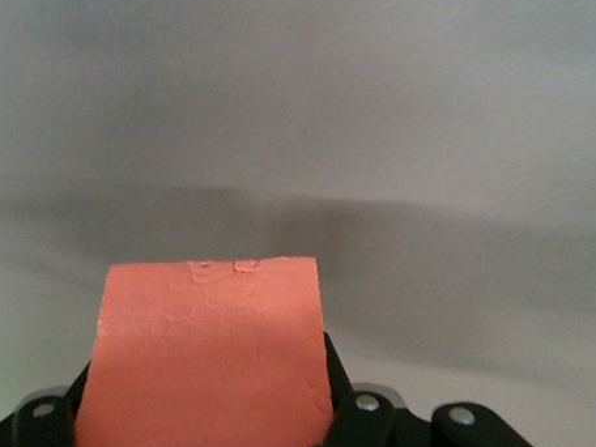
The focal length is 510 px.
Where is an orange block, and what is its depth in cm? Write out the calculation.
Pixel: (207, 390)
Edge pixels: (89, 369), (326, 369)
Apparent size = 326 - 89 = 237 px
Physical size ≈ 5.5 cm
Distance = focal length × physical size / apparent size = 510 × 5.5 / 237 = 11.8 cm
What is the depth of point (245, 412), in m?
0.11
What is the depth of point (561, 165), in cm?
17.5
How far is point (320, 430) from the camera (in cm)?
10.6
